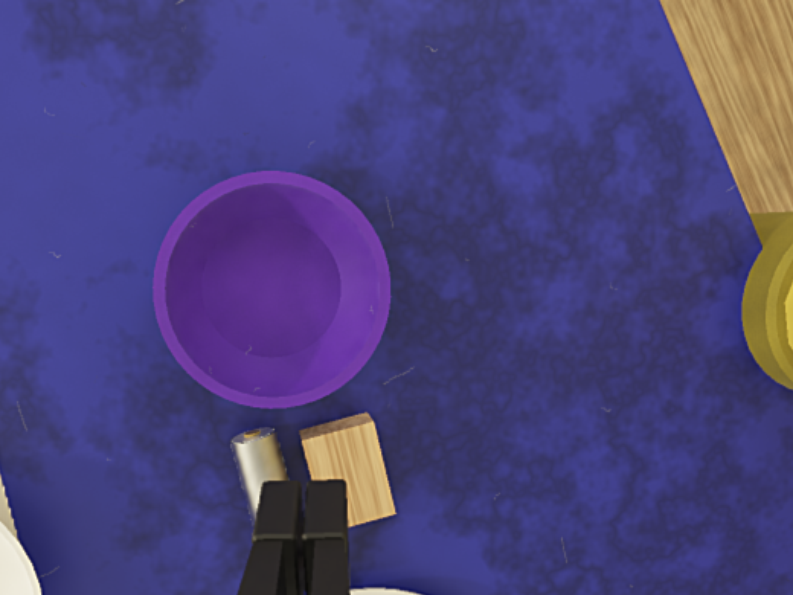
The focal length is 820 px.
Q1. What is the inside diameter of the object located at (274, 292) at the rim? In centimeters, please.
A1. 8.8

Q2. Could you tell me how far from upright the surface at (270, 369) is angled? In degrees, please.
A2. 40

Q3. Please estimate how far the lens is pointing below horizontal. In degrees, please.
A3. 79

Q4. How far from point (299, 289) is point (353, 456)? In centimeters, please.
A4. 7.8

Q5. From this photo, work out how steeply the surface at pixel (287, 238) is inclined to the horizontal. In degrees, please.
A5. 0

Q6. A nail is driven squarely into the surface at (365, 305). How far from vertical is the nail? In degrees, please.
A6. 61

